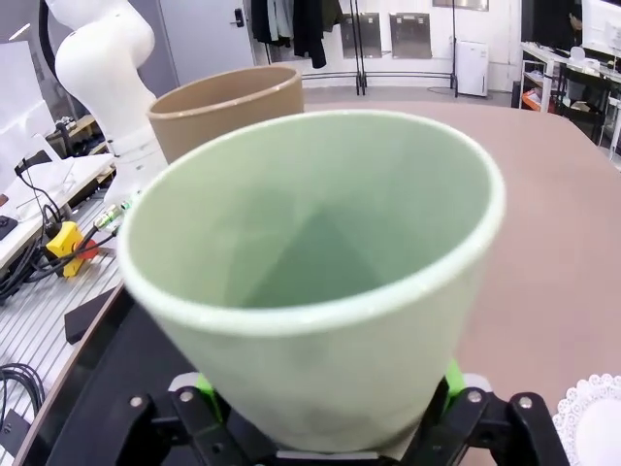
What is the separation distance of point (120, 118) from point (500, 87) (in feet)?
13.335

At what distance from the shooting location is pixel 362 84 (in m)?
3.550

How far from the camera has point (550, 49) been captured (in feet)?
7.017

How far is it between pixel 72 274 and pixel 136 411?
0.623 meters

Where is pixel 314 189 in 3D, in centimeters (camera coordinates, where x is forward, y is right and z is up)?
(11.2, 0.1, 1.8)

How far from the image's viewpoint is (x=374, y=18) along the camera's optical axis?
3155mm

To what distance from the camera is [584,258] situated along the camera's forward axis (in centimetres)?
24.8

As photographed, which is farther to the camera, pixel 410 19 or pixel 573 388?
pixel 410 19

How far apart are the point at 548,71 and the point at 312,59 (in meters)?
2.388

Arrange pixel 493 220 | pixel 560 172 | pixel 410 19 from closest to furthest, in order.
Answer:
pixel 493 220
pixel 560 172
pixel 410 19

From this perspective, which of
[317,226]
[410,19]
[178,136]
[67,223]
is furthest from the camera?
[410,19]

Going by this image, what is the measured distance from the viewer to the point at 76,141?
2372 millimetres

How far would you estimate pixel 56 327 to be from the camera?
458 mm

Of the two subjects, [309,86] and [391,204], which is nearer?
[391,204]

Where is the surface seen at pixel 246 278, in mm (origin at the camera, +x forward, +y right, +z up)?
(116, -22, -12)

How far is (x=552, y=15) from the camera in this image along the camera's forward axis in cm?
257.4

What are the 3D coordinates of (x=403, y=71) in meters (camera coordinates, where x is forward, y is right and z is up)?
(3.495, 1.031, 1.943)

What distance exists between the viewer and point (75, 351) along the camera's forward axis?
22.8 centimetres

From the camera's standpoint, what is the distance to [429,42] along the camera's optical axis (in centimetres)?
319.7

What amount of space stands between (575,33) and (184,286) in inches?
155.60

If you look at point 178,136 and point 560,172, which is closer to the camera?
point 178,136

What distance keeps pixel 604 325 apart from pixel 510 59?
4.085 metres

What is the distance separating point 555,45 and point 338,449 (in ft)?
14.730
